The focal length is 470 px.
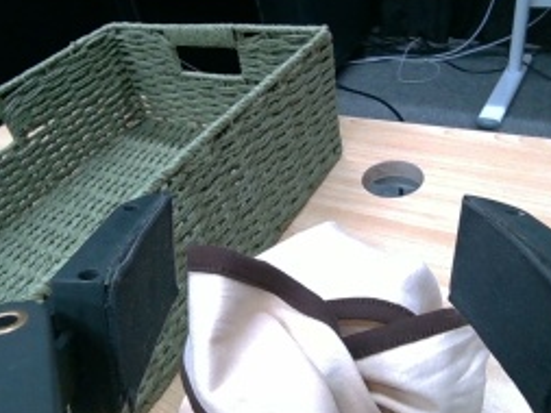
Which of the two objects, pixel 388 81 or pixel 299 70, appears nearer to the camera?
pixel 299 70

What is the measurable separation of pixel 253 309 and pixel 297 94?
201 mm

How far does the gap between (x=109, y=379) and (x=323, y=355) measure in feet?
0.361

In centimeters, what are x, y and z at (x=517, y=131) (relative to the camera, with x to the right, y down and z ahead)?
(73.1, -22.8, 142.1)

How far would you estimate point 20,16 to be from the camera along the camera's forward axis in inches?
52.06

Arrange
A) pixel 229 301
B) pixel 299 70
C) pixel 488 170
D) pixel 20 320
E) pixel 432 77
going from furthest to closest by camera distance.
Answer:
1. pixel 432 77
2. pixel 488 170
3. pixel 299 70
4. pixel 229 301
5. pixel 20 320

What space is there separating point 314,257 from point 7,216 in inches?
12.97

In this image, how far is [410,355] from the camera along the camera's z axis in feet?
0.612

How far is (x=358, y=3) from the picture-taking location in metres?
1.848

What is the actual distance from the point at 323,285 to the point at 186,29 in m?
0.306

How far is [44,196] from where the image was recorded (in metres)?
0.458

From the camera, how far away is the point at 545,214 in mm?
332

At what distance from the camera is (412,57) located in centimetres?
189.9

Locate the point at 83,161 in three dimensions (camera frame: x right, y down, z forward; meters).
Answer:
(-0.199, -0.047, 0.487)

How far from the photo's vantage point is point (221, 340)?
16.2 cm

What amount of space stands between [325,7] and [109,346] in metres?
1.724

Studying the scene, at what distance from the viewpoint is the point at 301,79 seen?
33.6cm

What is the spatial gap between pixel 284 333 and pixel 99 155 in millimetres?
389

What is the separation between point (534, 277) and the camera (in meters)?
0.075

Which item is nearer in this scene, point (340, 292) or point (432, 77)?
point (340, 292)

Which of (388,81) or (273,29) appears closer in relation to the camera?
(273,29)

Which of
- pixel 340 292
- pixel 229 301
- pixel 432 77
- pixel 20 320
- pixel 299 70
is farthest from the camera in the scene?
pixel 432 77

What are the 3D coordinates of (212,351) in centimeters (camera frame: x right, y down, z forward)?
(-2.1, 4.8, 15.9)
